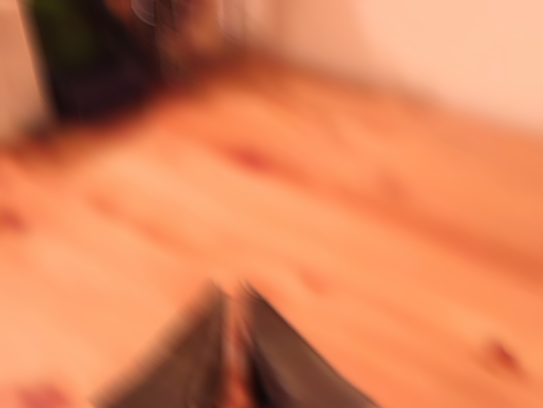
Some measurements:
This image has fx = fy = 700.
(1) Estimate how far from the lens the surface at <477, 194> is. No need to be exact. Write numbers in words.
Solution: sixty-seven centimetres
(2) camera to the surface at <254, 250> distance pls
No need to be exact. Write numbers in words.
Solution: sixty-one centimetres
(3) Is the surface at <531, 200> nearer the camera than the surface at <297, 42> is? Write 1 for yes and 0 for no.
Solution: 1
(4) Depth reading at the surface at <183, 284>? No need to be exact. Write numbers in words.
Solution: fifty-eight centimetres
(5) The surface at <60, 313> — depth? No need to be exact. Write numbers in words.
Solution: fifty-five centimetres
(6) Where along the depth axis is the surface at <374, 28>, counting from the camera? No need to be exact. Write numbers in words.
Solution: eighty-one centimetres
